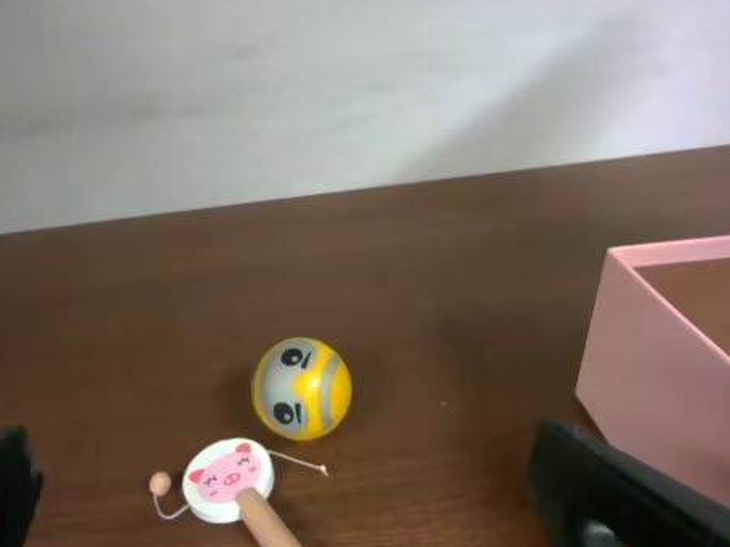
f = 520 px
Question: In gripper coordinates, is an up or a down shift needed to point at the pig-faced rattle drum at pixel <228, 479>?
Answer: It's down.

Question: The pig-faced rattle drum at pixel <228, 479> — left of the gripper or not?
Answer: yes

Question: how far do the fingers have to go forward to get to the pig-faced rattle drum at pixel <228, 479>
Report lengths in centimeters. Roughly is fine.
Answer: 13 cm more.

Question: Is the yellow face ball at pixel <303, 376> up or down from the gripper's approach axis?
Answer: It's down.

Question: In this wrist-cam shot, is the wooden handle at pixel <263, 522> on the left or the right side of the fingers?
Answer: I'd say left.

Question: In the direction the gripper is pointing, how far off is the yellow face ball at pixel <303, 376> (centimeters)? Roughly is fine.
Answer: Approx. 16 cm.

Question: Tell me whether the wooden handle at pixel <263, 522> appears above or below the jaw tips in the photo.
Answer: In the photo, the wooden handle at pixel <263, 522> is below the jaw tips.

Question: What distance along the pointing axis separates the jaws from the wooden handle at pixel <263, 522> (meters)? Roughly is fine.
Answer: Estimated 0.10 m.

